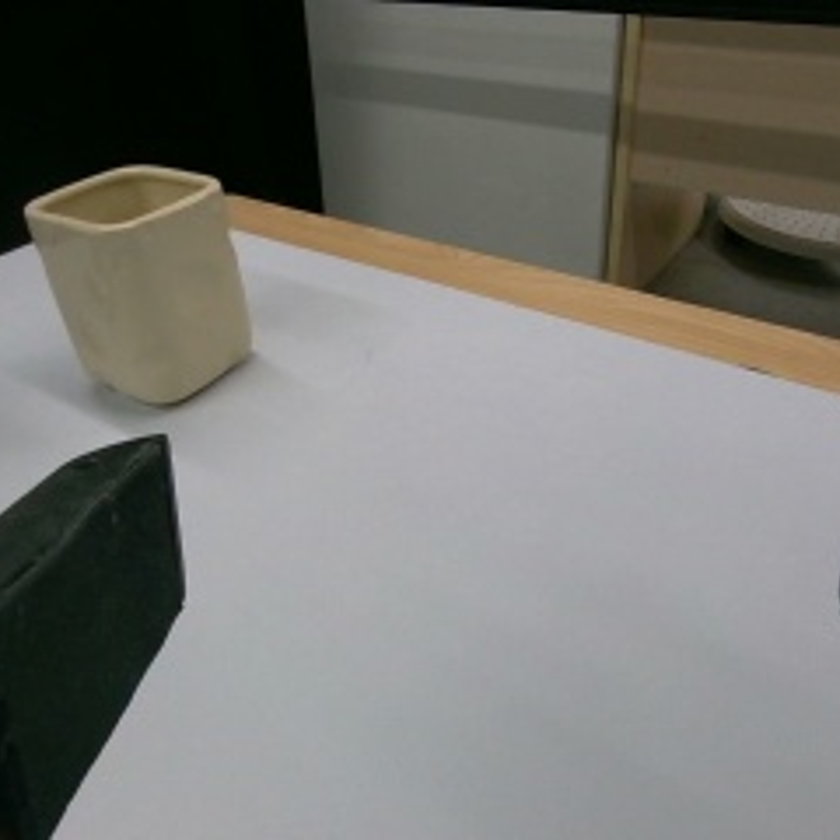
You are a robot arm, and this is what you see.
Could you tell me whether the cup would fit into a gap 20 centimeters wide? yes
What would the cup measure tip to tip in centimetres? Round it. roughly 13 centimeters
